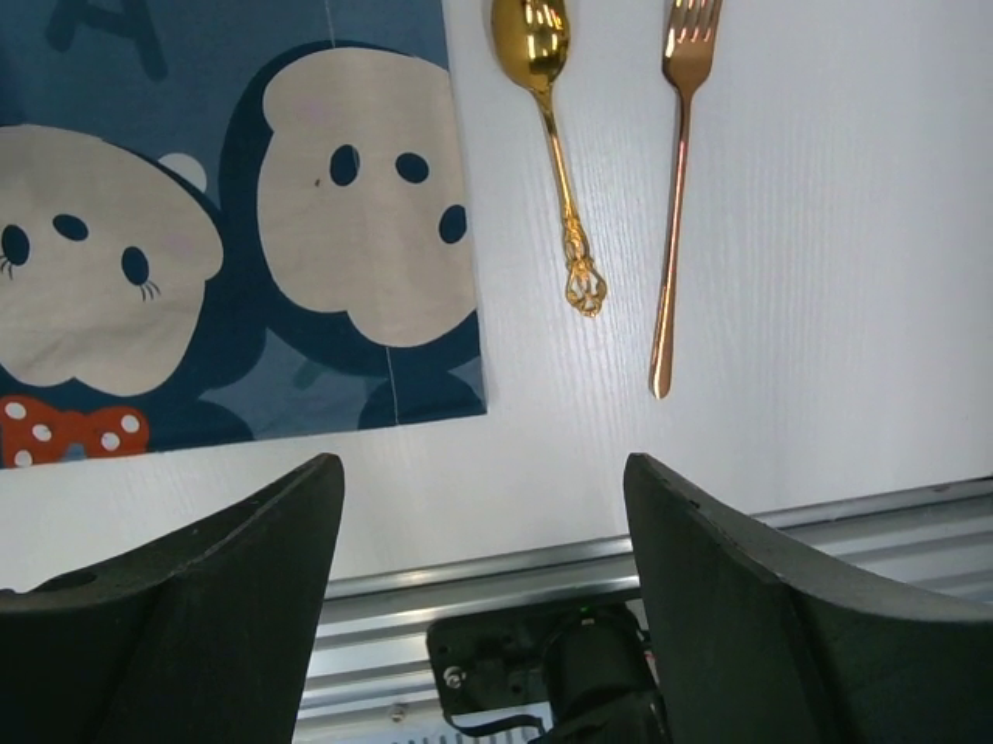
fingertip-to-gold spoon at 542,93 lateral offset = Right: 1 inch
fingertip advance needed to reach the gold spoon at 542,93 = 8 inches
